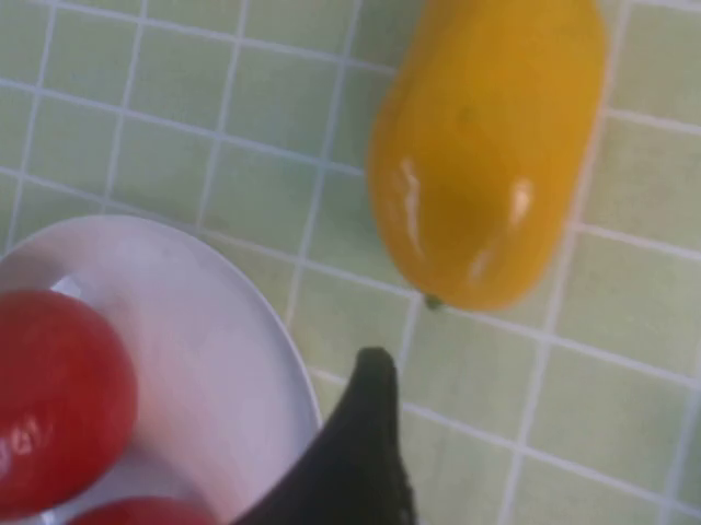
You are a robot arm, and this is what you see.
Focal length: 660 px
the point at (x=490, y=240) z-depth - 7in
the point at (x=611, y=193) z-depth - 9in
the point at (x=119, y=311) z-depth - 11in
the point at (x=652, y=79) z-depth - 9in
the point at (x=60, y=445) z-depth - 9in
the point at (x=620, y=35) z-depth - 9in
